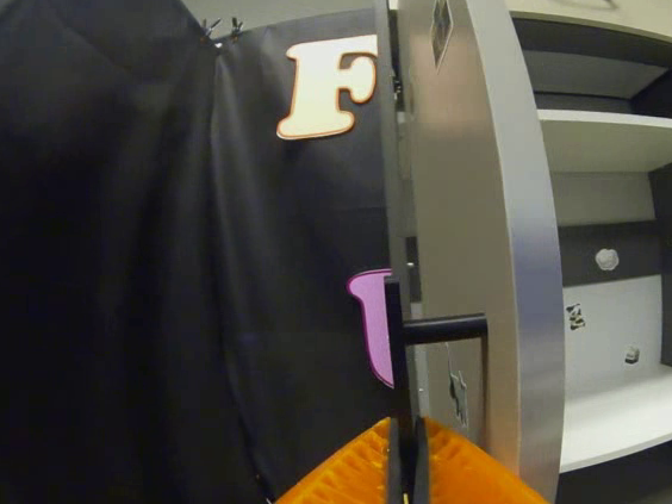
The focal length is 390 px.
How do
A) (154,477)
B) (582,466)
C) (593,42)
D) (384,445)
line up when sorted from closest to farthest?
(384,445), (582,466), (593,42), (154,477)

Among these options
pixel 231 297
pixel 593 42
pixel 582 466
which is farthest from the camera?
pixel 231 297

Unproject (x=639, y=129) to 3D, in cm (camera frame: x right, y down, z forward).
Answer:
(36.7, -18.0, 33.9)

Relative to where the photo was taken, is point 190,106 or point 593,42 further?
point 190,106

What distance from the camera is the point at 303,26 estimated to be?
2.676ft

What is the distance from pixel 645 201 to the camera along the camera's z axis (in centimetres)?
53.6

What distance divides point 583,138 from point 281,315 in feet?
2.153

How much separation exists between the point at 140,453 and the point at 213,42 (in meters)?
1.013

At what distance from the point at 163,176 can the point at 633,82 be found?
0.876 m

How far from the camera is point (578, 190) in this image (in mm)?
562

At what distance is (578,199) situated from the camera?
1.846 feet

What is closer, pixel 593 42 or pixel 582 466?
pixel 582 466

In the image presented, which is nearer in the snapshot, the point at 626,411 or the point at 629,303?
the point at 626,411

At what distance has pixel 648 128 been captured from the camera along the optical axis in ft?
1.081

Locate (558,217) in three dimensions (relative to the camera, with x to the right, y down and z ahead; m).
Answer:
(0.377, -0.069, 0.570)

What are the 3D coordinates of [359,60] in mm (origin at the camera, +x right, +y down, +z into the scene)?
(33, -490, 762)

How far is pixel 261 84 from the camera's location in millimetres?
817

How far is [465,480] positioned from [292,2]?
118.2 cm

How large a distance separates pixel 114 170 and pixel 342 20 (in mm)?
678

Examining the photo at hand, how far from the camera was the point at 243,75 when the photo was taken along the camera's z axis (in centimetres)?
83.0

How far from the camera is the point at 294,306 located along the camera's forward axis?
0.776 m

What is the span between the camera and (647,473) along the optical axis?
15.73 inches

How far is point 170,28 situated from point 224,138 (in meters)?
0.324
